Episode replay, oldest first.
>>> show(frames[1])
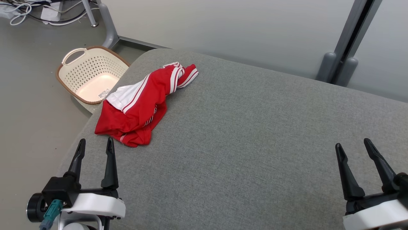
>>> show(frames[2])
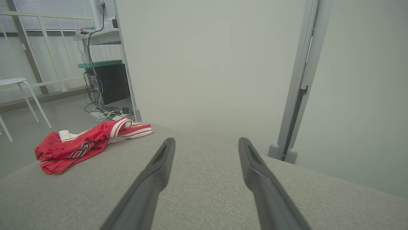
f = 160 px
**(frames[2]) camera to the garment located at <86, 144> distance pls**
404 millimetres

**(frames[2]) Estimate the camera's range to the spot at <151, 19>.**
809 millimetres

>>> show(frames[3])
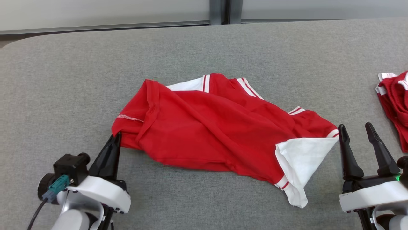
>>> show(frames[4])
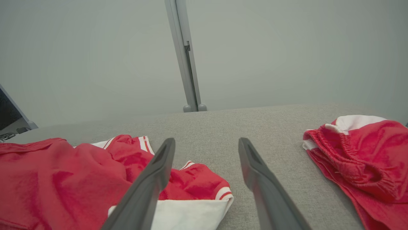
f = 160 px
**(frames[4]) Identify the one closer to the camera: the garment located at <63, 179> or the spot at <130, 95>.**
the garment located at <63, 179>

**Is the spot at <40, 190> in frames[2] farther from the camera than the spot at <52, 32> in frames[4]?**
no

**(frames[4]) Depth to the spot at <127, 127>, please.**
382 millimetres

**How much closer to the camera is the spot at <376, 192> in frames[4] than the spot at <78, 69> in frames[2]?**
2503 millimetres

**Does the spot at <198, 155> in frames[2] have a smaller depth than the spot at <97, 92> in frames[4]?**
yes

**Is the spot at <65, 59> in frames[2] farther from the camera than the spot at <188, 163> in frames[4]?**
yes

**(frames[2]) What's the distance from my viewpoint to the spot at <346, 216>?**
250 millimetres

